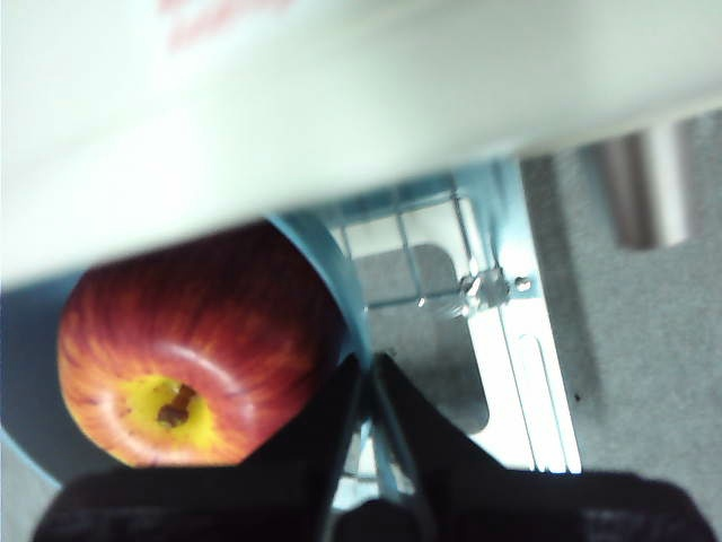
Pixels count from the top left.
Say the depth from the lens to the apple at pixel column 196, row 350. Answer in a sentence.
The apple at pixel column 196, row 350 has a depth from the camera of 0.113 m.
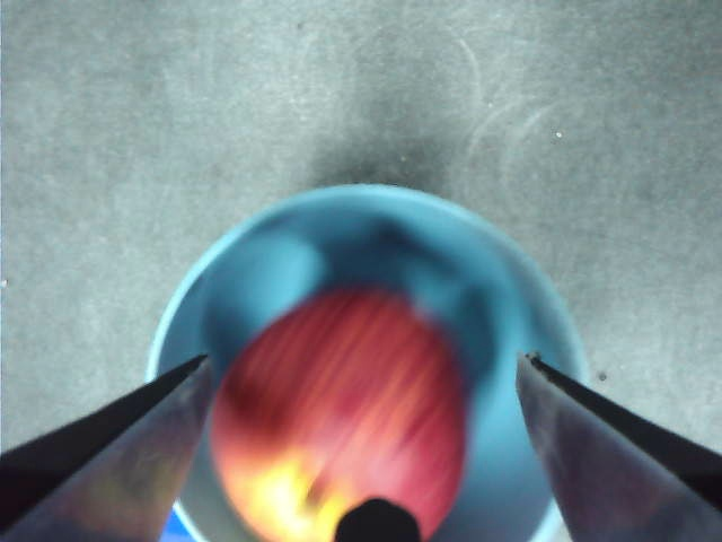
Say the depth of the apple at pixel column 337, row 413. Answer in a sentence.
The apple at pixel column 337, row 413 has a depth from the camera of 0.132 m.
